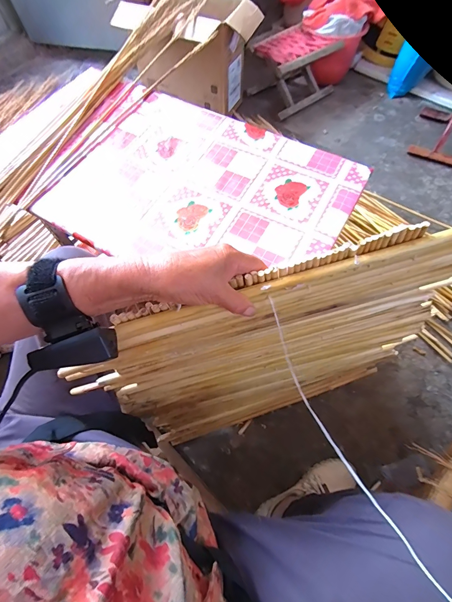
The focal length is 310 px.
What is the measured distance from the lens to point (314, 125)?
1.093 meters

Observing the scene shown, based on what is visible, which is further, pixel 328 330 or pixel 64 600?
pixel 328 330

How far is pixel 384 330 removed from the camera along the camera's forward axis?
0.477 metres

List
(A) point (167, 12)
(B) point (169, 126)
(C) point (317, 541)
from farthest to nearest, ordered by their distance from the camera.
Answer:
(A) point (167, 12) → (B) point (169, 126) → (C) point (317, 541)

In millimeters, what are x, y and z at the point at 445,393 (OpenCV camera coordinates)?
(523, 221, 728)

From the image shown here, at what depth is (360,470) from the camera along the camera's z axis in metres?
0.652

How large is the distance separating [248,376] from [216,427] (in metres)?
0.235

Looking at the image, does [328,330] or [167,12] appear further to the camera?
[167,12]

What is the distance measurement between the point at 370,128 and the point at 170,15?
0.734 metres

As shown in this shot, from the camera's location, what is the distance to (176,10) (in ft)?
2.791

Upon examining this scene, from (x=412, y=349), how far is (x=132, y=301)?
2.455 feet

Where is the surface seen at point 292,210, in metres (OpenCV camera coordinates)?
(0.130, -0.178, 0.600)

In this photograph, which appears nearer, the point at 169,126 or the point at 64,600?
the point at 64,600

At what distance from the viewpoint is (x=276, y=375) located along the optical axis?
558mm

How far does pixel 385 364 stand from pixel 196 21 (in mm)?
1059

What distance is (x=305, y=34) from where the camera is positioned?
3.407ft

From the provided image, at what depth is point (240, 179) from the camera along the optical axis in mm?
636

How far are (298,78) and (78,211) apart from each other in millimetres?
1084

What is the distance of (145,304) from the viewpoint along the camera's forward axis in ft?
1.006

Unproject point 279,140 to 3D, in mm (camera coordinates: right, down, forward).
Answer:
(118, -354, 674)

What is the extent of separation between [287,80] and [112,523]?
146.2cm

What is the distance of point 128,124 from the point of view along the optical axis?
0.713m

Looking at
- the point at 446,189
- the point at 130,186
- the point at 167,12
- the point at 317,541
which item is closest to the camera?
the point at 317,541
